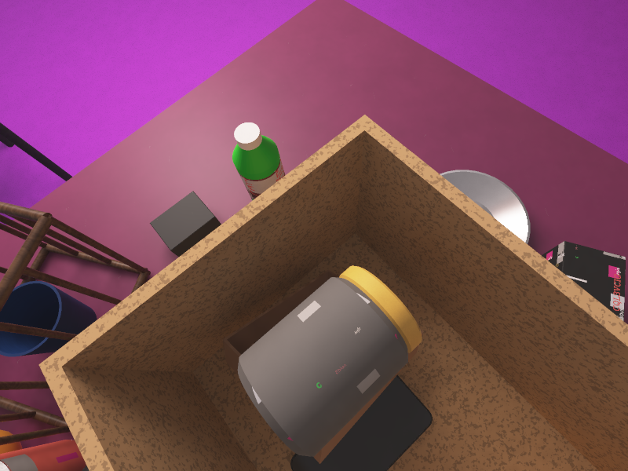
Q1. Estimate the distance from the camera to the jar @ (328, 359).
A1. 220 mm

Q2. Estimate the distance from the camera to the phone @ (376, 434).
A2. 380 mm

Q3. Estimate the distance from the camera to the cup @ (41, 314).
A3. 445 mm

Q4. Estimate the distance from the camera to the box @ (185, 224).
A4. 460 mm

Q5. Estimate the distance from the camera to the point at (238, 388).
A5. 416 mm

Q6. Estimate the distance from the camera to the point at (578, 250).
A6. 378 mm

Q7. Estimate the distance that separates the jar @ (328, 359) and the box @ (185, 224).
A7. 315 mm

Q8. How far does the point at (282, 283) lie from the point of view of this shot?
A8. 421 mm

